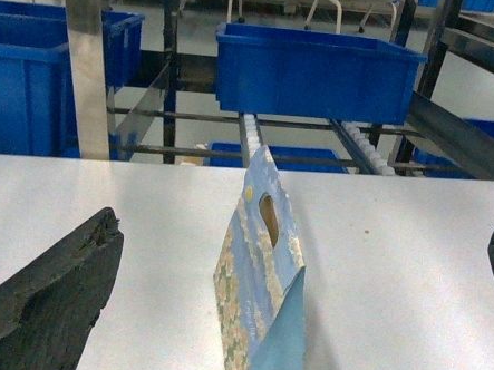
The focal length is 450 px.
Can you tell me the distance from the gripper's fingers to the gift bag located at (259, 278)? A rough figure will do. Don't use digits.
Twenty-two centimetres.
